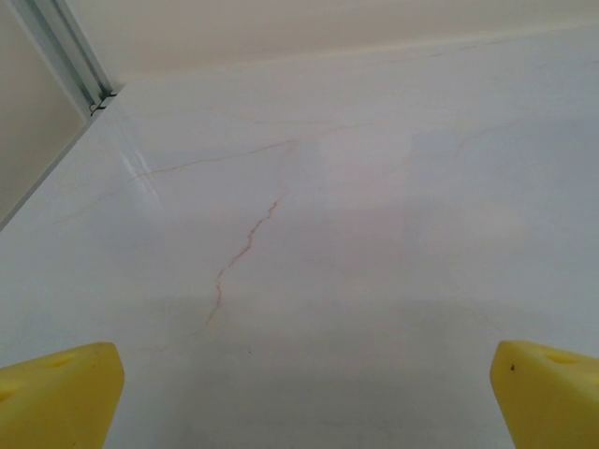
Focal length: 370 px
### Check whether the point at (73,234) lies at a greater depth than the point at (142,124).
No.

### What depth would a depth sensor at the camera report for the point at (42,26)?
About 38.9 cm.

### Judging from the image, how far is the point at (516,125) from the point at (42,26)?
About 47.1 cm.

